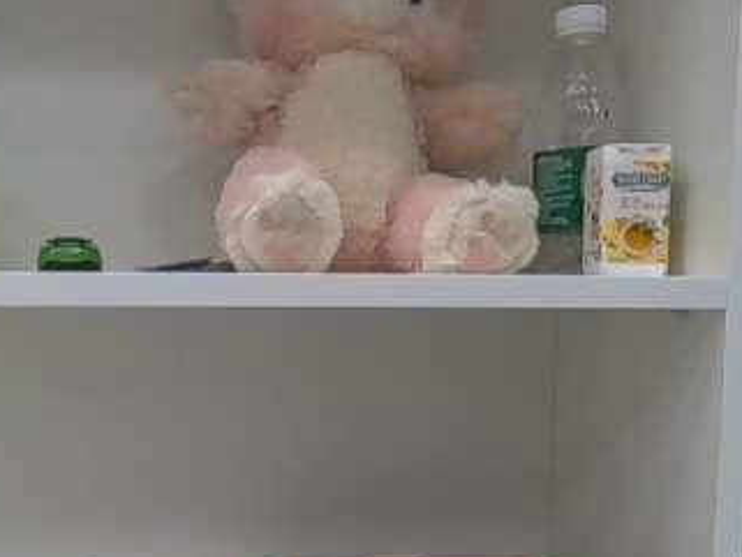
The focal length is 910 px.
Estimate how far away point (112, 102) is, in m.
0.703
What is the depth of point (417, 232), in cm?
55.5
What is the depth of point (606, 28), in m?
0.601
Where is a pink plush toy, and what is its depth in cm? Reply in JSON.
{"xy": [352, 130], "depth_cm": 59.6}
